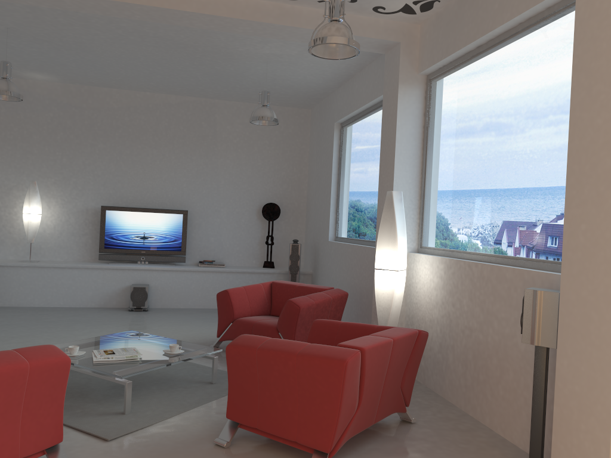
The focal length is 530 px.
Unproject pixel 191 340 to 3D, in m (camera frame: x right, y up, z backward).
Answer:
(-1.34, -1.31, -6.21)

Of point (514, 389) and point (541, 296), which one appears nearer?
point (541, 296)

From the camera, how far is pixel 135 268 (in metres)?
8.20

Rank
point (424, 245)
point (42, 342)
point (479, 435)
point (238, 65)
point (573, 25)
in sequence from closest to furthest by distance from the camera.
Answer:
point (573, 25), point (479, 435), point (424, 245), point (42, 342), point (238, 65)

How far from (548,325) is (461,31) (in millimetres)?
2702

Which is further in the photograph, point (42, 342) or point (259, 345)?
point (42, 342)

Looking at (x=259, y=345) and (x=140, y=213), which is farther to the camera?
(x=140, y=213)

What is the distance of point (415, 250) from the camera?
537cm

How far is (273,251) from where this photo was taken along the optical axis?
370 inches

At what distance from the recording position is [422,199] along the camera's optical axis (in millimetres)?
5337

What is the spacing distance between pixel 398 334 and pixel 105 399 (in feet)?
7.55

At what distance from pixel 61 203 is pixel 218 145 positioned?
107 inches

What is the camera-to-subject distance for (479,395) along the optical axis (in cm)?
404

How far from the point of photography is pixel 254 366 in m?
3.29

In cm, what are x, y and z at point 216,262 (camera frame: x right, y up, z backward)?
(-153, -58, -908)

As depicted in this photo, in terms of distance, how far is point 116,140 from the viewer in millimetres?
8704

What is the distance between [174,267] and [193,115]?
2623mm

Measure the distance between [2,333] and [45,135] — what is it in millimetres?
3640

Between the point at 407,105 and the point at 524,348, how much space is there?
2.74 m

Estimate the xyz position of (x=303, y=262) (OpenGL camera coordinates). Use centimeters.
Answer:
(-4, -60, -953)

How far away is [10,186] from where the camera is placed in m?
8.33

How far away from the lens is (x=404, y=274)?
493 centimetres

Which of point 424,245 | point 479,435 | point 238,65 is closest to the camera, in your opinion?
point 479,435
